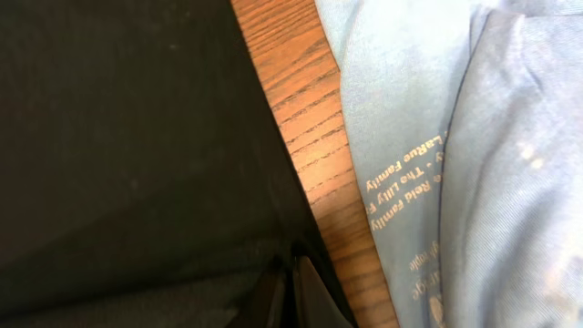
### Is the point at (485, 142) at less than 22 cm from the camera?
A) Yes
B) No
A) Yes

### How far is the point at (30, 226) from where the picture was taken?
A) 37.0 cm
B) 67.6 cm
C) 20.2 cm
C) 20.2 cm

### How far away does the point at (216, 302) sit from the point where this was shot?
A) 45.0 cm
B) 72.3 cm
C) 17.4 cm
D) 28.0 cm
C) 17.4 cm

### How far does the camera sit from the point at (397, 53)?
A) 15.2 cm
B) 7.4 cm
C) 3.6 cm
A) 15.2 cm

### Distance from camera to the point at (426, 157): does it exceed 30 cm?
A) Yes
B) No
B) No

